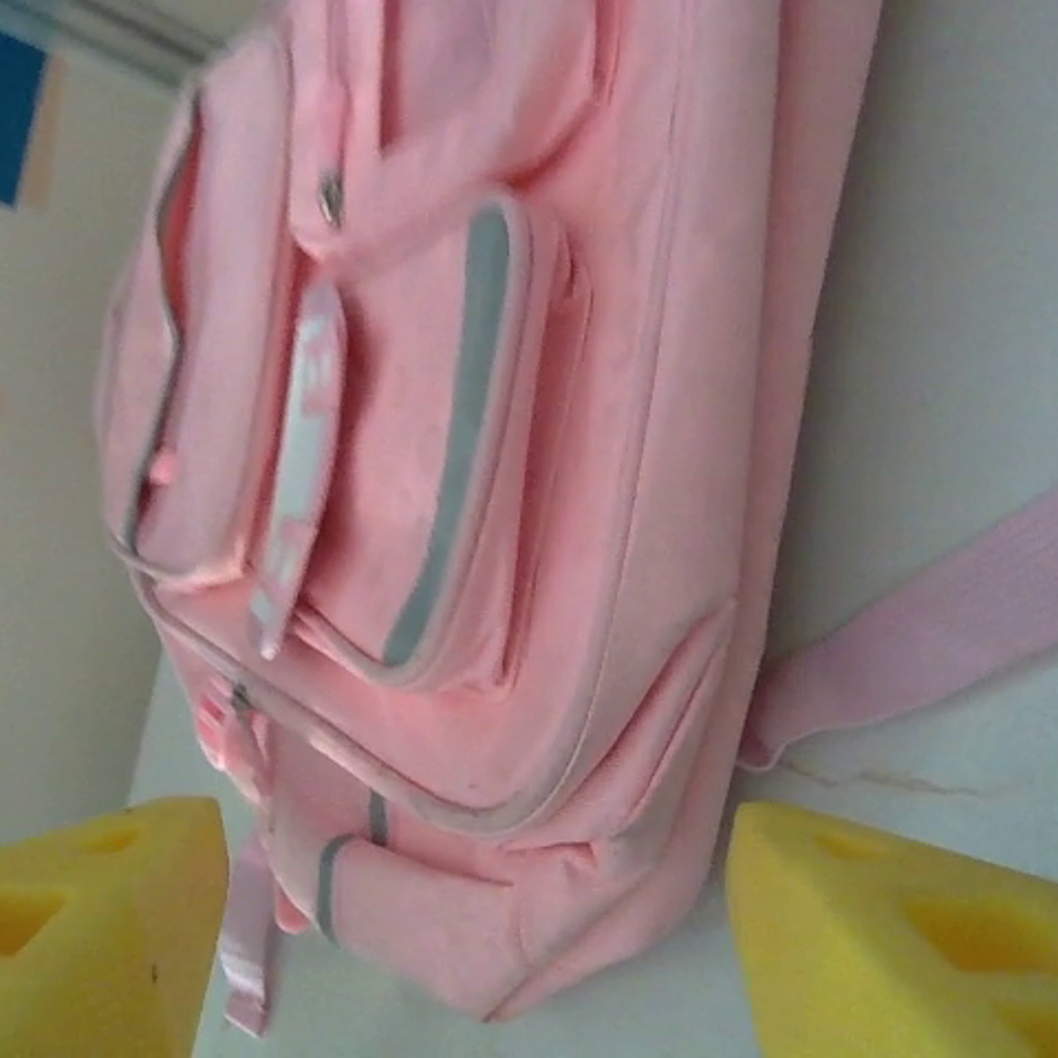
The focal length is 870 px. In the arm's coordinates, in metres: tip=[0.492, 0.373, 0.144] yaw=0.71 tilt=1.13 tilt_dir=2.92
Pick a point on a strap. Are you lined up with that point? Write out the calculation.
Strap: pixel (999, 596)
Going straight down, the gripper lands at: (969, 839)
Offset right in the picture ~ 0.014 m
Offset up in the picture ~ 0.044 m
Picture right, in the arm's axes = (cos(yaw), sin(yaw)) = (cos(0.71), sin(0.71)) = (0.758, 0.652)
Picture up, in the arm's axes = (-sin(yaw), cos(yaw)) = (-0.652, 0.758)
Move = offset right * picture right + offset up * picture up = 0.014 * (0.758, 0.652) + 0.044 * (-0.652, 0.758) = (-0.018, 0.042) m
New position = tip + move = (0.492, 0.373) + (-0.018, 0.042) = (0.474, 0.415) m
Length of the move = sqrt((-0.018)**2 + 0.042**2) = 0.046 m
Lined up (within 0.02 m)? 0.046 >= 0.02, so no
